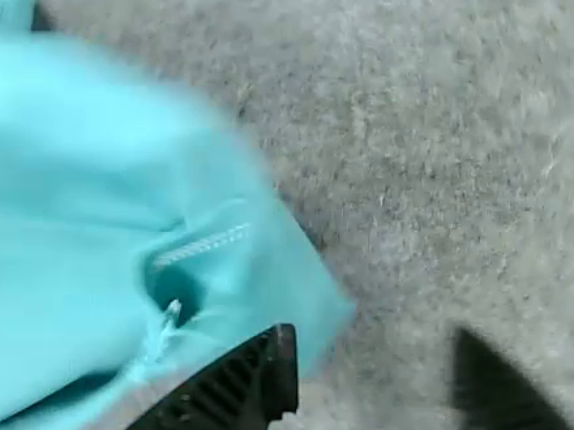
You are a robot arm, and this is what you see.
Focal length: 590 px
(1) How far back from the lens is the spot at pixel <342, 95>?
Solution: The spot at pixel <342, 95> lies at roughly 242 mm from the camera.
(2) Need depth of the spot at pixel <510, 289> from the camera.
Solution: The spot at pixel <510, 289> lies at roughly 240 mm from the camera.
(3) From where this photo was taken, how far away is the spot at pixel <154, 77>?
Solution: The photo places the spot at pixel <154, 77> at a depth of 237 mm.
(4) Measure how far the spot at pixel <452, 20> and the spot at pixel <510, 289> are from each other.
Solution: Measured point to point, the spot at pixel <452, 20> and the spot at pixel <510, 289> are 115 mm apart.
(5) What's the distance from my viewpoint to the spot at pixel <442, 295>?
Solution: In camera coordinates, the spot at pixel <442, 295> has a depth of 238 mm.
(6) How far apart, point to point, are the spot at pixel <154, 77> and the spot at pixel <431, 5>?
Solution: The estimated distance from the spot at pixel <431, 5> to the spot at pixel <154, 77> is 116 mm.
